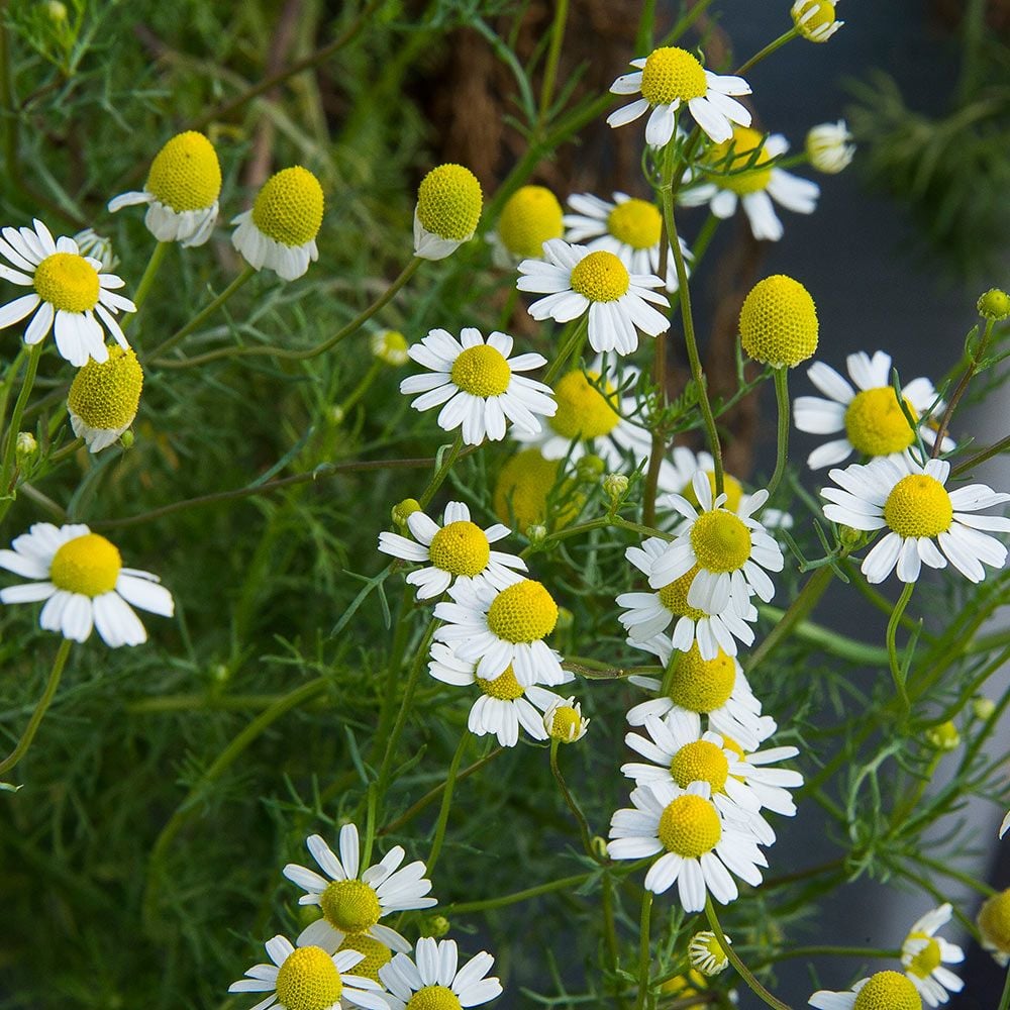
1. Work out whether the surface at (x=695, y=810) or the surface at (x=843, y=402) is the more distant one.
The surface at (x=843, y=402).
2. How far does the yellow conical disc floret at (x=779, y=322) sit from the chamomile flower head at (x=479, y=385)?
3.8cm.
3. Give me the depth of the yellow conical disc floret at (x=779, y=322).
23.9cm.
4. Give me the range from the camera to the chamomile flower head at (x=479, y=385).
24.6cm.
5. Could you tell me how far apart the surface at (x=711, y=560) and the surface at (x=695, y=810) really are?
2.9cm.
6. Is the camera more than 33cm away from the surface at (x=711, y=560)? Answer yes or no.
No.
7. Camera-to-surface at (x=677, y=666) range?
24.7cm.
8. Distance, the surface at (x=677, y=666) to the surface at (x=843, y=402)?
6.6cm.
